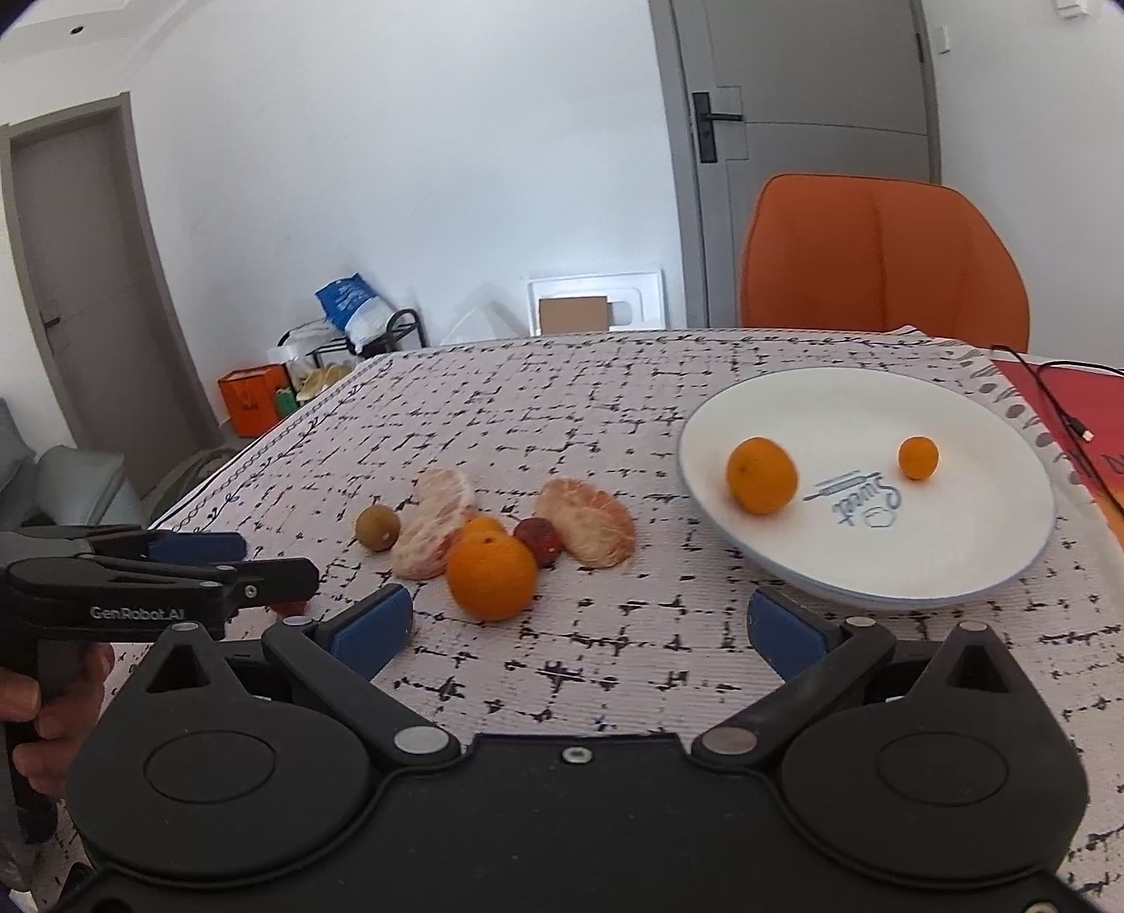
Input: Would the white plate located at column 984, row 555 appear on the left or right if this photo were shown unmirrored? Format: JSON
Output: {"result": "right"}
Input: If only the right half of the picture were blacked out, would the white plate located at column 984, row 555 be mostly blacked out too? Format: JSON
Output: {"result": "yes"}
